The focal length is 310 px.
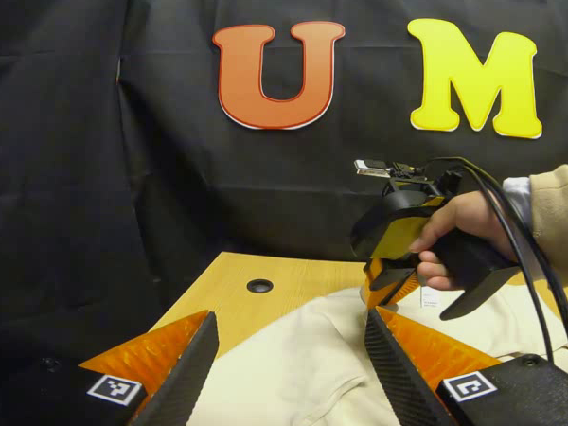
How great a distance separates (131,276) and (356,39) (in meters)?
0.91

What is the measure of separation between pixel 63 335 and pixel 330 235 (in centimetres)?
80.2

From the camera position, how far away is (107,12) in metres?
0.53

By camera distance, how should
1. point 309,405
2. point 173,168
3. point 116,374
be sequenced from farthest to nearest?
point 173,168
point 309,405
point 116,374

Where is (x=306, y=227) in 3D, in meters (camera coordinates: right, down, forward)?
(0.051, 0.039, 0.695)

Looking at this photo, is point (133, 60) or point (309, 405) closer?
point (309, 405)

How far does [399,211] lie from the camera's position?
0.24 m

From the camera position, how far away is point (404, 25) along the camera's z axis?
502 mm

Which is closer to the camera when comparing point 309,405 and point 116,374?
point 116,374

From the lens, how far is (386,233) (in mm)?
255

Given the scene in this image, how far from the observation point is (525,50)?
0.44m

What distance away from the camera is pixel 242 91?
0.63 meters

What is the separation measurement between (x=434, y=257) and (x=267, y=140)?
0.50 meters

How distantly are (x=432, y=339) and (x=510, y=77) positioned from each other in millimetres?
701

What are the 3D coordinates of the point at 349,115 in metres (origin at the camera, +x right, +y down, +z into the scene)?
(0.139, -0.233, 0.600)

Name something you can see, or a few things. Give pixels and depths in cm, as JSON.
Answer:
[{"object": "table", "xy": [221, 288], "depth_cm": 58.9}, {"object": "garment", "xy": [278, 382], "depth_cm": 32.9}]

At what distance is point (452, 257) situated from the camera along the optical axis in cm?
22.1

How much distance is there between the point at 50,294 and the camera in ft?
1.93
